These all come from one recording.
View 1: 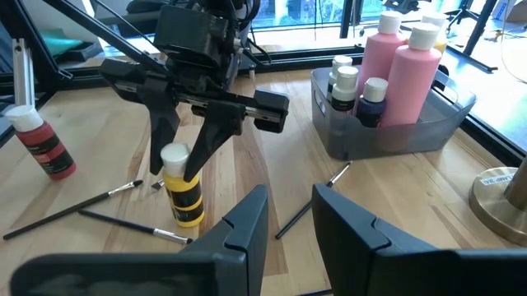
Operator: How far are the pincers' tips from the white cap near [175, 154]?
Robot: 163mm
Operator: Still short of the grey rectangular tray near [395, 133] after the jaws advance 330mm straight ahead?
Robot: No
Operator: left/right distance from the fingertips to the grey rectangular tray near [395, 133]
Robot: Right 152mm
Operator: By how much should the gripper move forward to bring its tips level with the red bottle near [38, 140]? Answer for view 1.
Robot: 204mm
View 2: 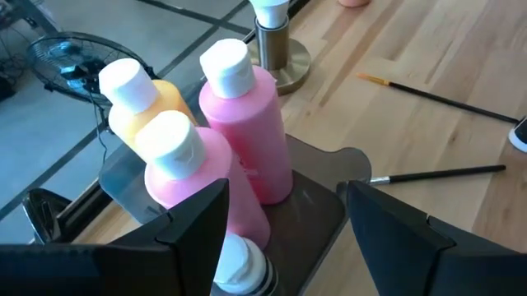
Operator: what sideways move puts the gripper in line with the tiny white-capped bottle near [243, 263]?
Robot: Left 22mm
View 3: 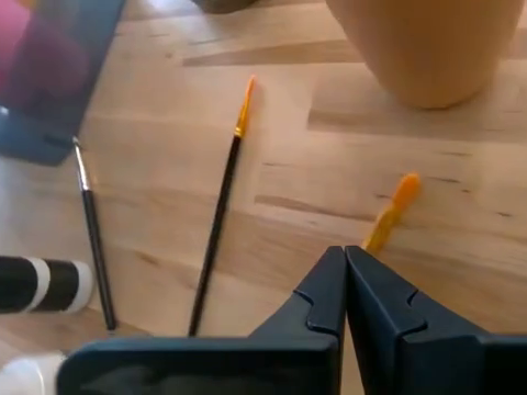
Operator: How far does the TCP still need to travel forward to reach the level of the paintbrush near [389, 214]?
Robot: 67mm
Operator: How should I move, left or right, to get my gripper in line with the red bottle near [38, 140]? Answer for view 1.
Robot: Left
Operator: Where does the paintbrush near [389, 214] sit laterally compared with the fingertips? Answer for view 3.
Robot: Right 25mm
